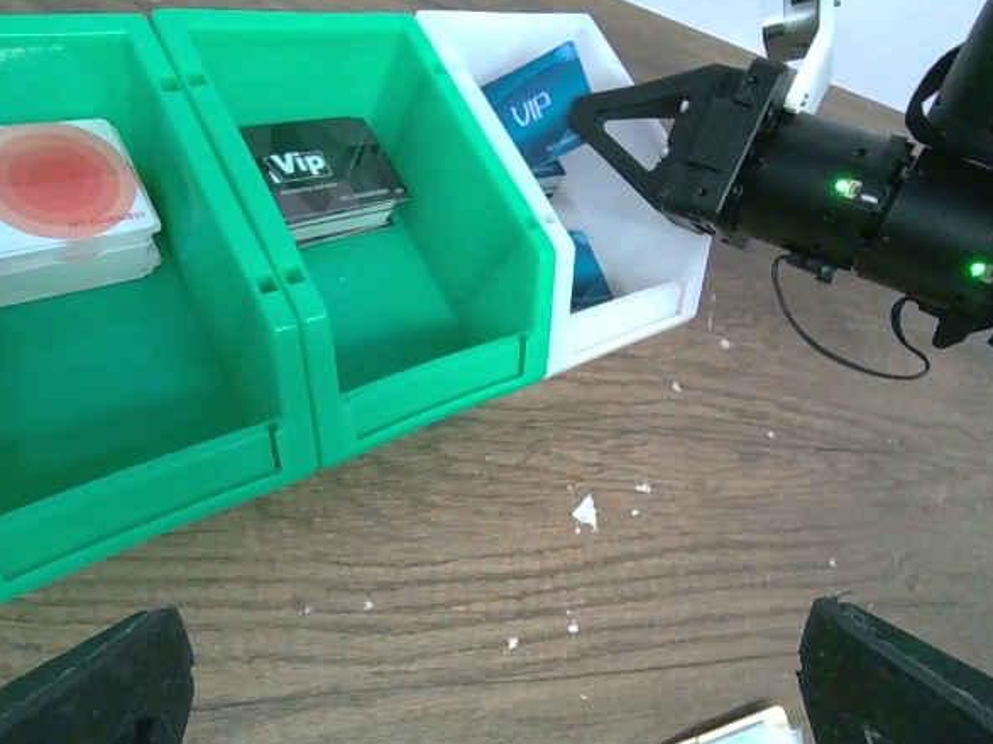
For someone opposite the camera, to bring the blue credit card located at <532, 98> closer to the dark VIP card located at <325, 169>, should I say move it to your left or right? Right.
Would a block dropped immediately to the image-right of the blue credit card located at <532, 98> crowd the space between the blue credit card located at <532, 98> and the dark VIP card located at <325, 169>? No.
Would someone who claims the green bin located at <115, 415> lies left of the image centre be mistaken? No.
